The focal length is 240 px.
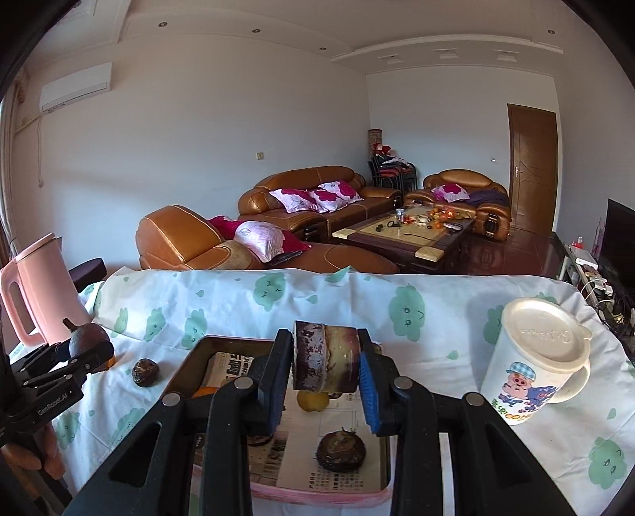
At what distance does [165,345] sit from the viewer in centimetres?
29.9

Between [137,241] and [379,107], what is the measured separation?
4.46m

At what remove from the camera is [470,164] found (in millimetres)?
3169

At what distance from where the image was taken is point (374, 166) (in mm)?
3869

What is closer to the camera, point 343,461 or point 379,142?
point 343,461

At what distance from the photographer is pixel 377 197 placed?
328.0 centimetres

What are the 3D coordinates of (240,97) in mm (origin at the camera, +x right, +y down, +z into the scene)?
(-940, -2076, 2206)

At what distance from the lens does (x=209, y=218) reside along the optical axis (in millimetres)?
2429

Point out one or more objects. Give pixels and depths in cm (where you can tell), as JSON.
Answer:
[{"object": "fruit box", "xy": [190, 357], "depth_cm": 22.6}, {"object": "white lidded cartoon mug", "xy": [535, 361]}, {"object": "dark round fruit", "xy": [145, 372], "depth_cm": 22.9}]

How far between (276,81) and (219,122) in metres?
1.07

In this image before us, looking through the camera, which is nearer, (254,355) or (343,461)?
(343,461)

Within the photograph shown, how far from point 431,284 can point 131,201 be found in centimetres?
252.6

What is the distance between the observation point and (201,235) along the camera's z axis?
3.849 feet

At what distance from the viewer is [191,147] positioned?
202.7 cm

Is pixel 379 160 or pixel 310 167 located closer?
pixel 310 167

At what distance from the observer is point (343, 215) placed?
99.40 inches

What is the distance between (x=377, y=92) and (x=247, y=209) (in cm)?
352.3

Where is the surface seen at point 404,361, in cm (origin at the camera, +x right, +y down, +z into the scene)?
(9.5, 10.0, 25.3)
